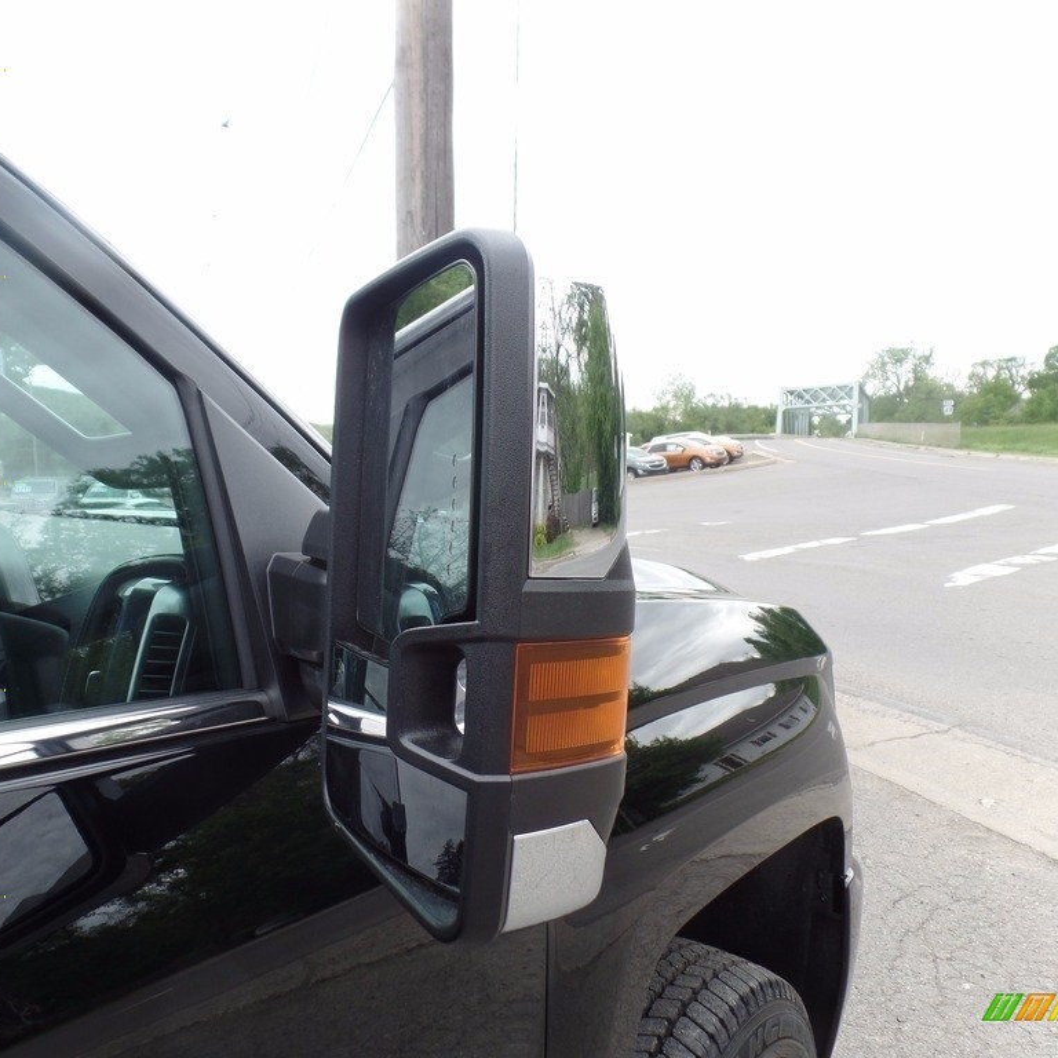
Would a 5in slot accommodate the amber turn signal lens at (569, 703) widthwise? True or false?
true
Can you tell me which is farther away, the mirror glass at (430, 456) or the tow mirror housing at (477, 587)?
the mirror glass
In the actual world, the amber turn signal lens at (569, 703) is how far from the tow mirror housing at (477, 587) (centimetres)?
8.2cm
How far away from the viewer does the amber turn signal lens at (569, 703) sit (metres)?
0.710m
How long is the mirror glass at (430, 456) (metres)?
0.205m
